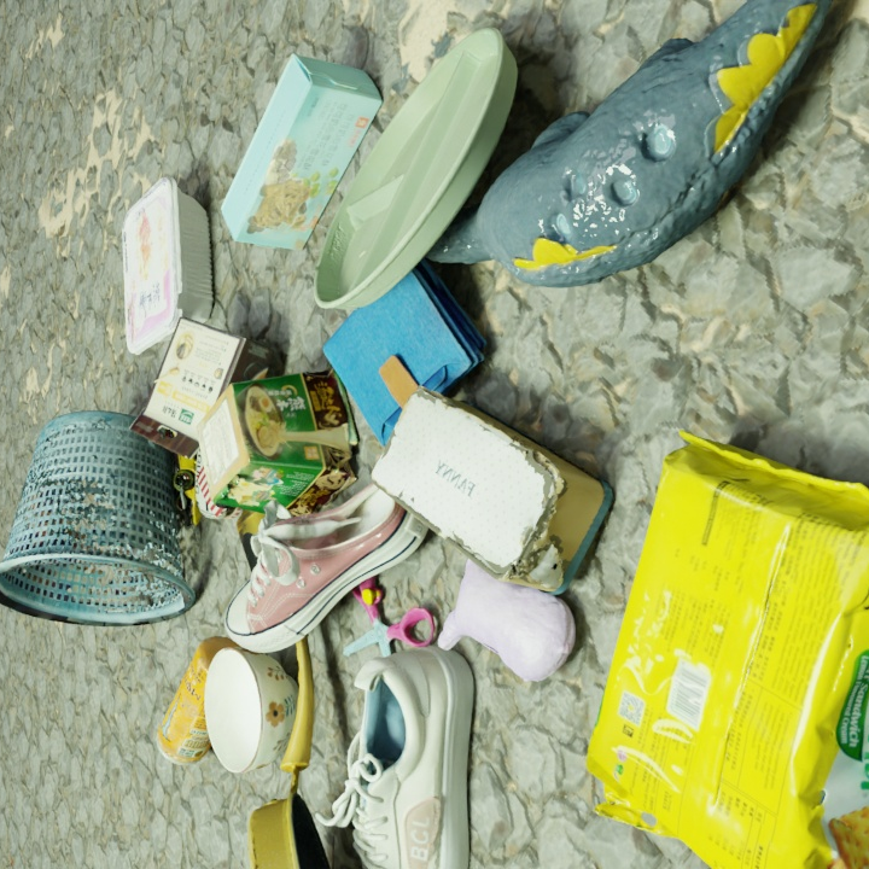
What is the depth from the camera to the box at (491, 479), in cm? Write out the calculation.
Edges: (389, 437), (588, 553)
Physical span across the view ≈ 15.9 cm
Span in pixels = √((588 − 389)² + (553 − 437)²) = 230 px
Focal length ≈ 1110 px
Distance = focal length × physical span / span in pixels = 1110 × 15.9 / 230 = 76.7 cm
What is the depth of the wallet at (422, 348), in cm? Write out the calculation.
Edges: (348, 391), (461, 307)
Physical span across the view ≈ 11.0 cm
Span in pixels = √((461 − 348)² + (391 − 307)²) = 141 px
Distance = focal length × physical span / span in pixels = 1110 × 11.0 / 141 = 86.6 cm
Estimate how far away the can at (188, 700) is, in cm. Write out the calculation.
Edges: (209, 637), (179, 764)
Physical span across the view ≈ 13.3 cm
Span in pixels = √((209 − 179)² + (764 − 637)²) = 130 px
Distance = focal length × physical span / span in pixels = 1110 × 13.3 / 130 = 113.6 cm
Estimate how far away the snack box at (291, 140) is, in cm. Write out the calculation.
Edges: (343, 65), (260, 245)
Physical span across the view ≈ 17.8 cm
Span in pixels = √((343 − 260)² + (245 − 65)²) = 198 px
Distance = focal length × physical span / span in pixels = 1110 × 17.8 / 198 = 99.8 cm
